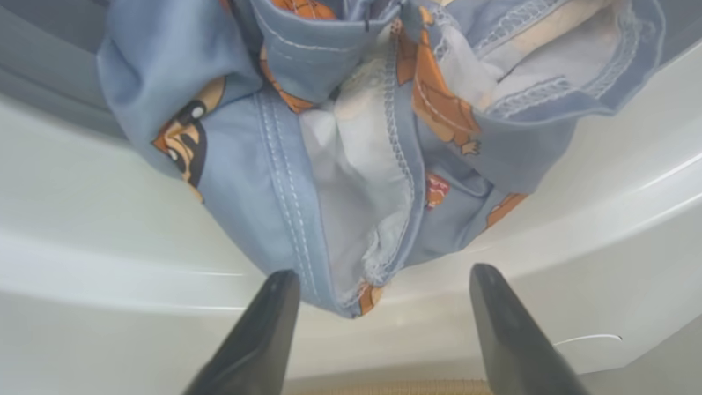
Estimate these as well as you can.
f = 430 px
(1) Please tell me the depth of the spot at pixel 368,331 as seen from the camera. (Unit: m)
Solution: Close to 0.234 metres.
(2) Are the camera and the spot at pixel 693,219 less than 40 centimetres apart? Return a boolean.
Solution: True
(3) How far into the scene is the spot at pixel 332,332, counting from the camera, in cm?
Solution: That's 23.2 centimetres.
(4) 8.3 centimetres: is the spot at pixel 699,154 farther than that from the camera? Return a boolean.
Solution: True
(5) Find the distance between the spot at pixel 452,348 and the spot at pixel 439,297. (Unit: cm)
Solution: Roughly 5.9 centimetres in a straight line.
